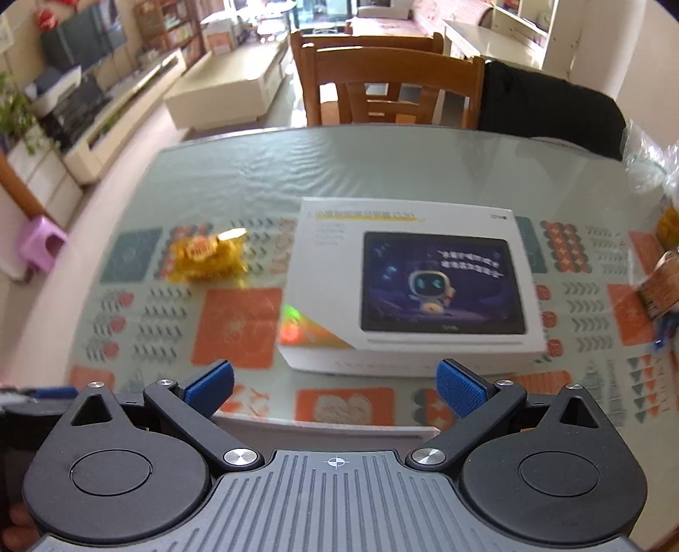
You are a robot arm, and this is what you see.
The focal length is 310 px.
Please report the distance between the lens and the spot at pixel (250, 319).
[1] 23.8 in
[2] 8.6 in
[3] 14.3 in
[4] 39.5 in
3
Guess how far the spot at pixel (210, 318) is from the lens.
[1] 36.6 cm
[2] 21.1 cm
1
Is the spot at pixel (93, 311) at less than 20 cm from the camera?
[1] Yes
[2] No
2
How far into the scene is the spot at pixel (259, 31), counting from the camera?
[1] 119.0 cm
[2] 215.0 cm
2
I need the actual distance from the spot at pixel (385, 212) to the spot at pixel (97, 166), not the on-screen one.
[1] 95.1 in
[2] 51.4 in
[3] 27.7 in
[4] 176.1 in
1
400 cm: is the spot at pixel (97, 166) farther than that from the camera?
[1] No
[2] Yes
1
